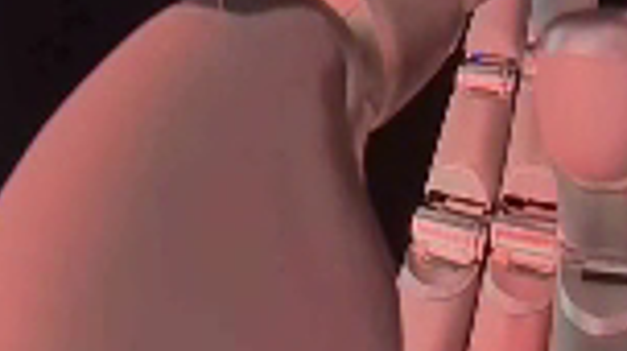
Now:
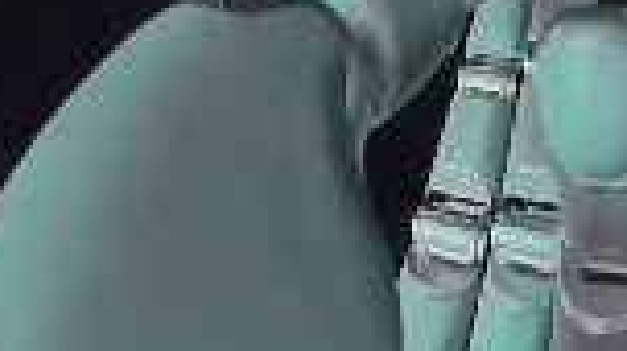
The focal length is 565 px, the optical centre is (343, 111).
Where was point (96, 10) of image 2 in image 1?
[100, 5]
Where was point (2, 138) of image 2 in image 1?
[7, 134]
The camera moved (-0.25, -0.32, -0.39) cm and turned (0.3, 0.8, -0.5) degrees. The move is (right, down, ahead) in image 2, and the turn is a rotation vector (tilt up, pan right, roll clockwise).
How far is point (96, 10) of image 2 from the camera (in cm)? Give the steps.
Match in image 1: (100, 5)
Lens distortion: too large to triangulate
Depth by eye ~ 59.8 cm
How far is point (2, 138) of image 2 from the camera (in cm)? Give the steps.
Match in image 1: (7, 134)
Lens distortion: too large to triangulate
Depth by eye ~ 59.8 cm
